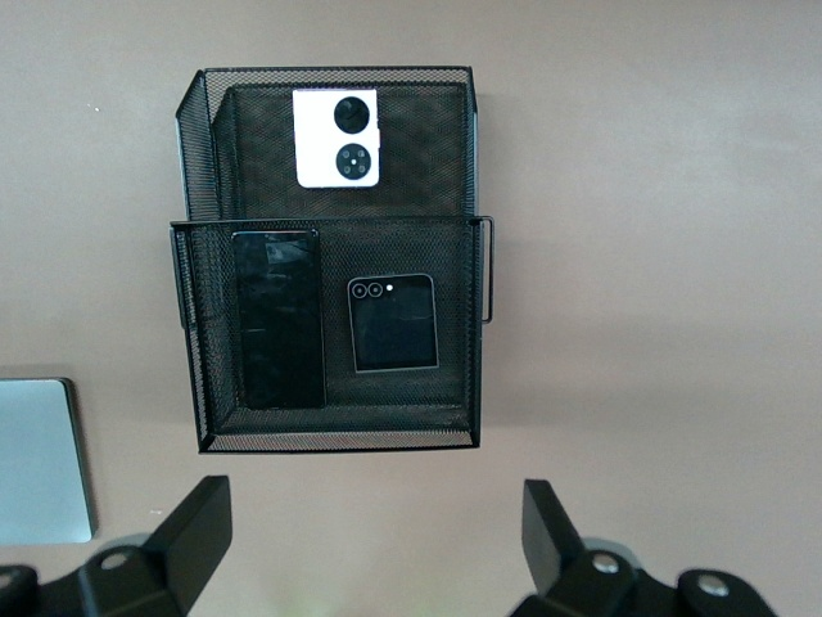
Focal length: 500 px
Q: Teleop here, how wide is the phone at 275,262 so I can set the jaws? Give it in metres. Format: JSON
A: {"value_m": 0.073}
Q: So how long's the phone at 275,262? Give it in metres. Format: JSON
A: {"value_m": 0.157}
